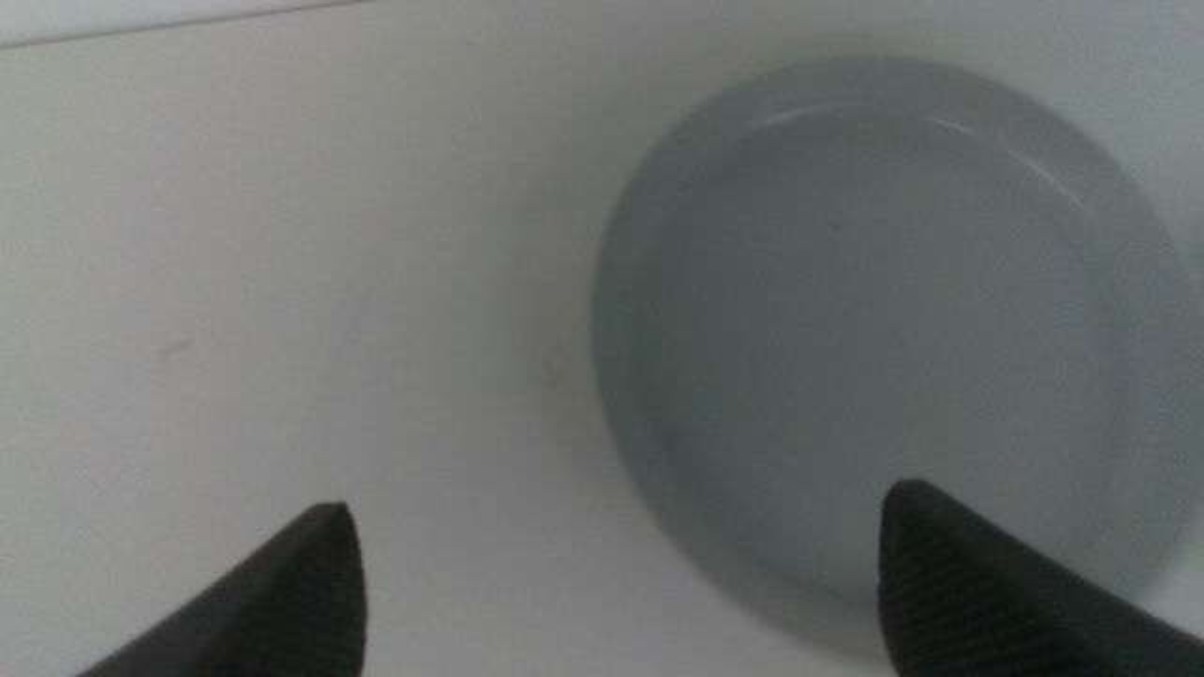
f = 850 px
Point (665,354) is 0.0 inches above the table.
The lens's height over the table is 9.6 inches.
